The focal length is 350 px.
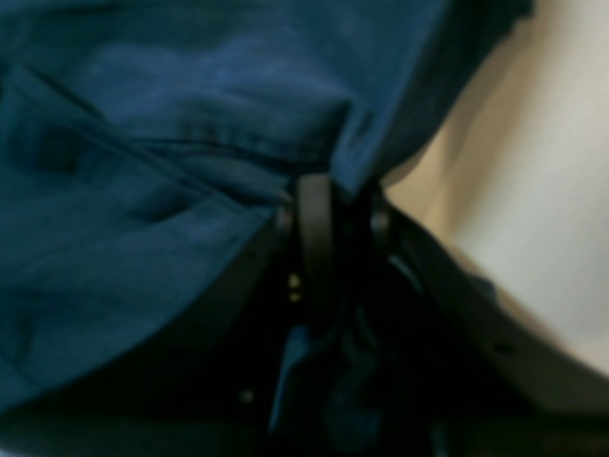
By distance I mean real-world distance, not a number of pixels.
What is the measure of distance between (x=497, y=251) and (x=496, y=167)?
26 millimetres

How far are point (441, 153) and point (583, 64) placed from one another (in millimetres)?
52

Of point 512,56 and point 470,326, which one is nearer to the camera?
point 470,326

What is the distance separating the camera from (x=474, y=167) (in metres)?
0.10

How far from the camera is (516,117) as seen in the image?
10.0 cm

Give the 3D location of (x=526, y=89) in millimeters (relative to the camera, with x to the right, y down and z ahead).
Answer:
(68, -43, 99)

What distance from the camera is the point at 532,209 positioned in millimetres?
99

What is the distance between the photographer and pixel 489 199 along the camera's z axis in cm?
10.1

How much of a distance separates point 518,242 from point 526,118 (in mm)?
38

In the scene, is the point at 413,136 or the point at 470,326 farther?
the point at 413,136

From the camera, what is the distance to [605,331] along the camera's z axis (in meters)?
0.10

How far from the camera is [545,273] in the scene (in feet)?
0.32

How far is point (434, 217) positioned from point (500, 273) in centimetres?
2.7

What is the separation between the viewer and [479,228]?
0.333ft

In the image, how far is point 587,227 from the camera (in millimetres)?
97

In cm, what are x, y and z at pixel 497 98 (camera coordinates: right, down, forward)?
(5.9, -4.0, 10.1)

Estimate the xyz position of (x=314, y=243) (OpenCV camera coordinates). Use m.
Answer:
(0.003, 0.004, 0.096)

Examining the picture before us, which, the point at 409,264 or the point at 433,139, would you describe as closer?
the point at 409,264

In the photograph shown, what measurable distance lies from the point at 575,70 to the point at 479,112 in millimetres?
32

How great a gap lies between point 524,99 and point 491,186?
29 millimetres

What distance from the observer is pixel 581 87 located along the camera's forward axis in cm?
9.7
